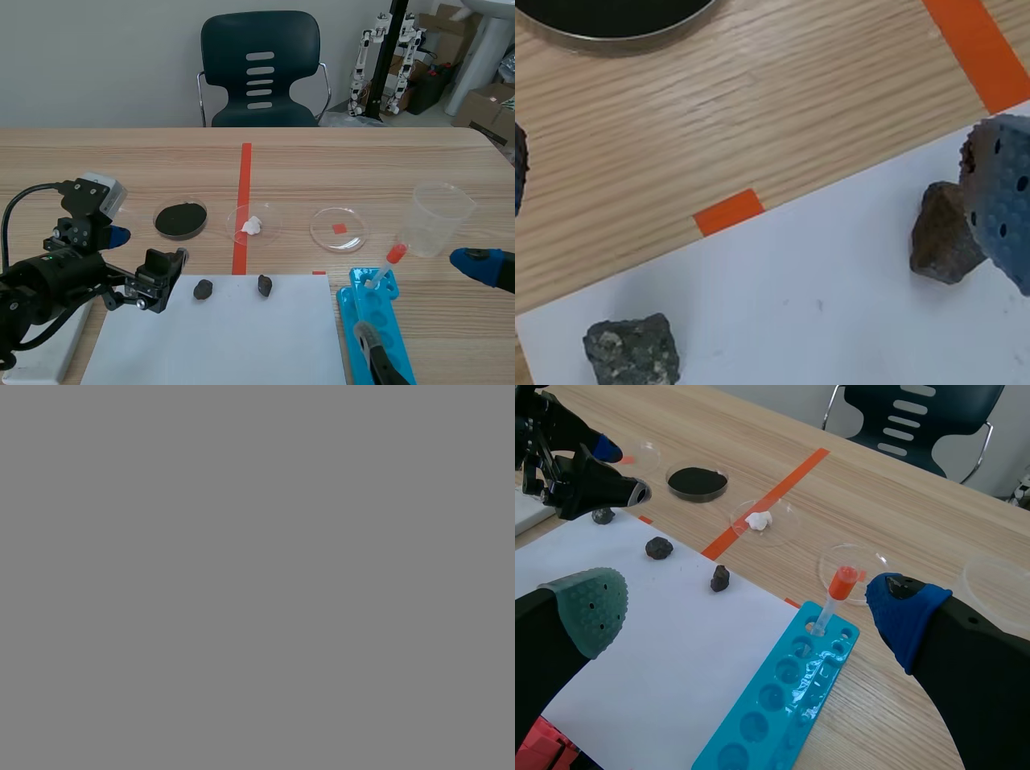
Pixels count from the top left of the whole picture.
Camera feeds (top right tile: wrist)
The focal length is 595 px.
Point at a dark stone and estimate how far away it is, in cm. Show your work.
Location: (635, 364)
Endpoints: (595, 377), (677, 354)
Size in the image = √((677 - 595)² + (377 - 354)²) = 85 px
Real size ≈ 2.1 cm
Distance from the camera = focal length · real size / size in the image = 595 · 2.1 / 85 = 14.7 cm
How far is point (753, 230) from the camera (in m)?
0.172
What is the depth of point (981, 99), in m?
0.190
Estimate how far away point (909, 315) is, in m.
0.167
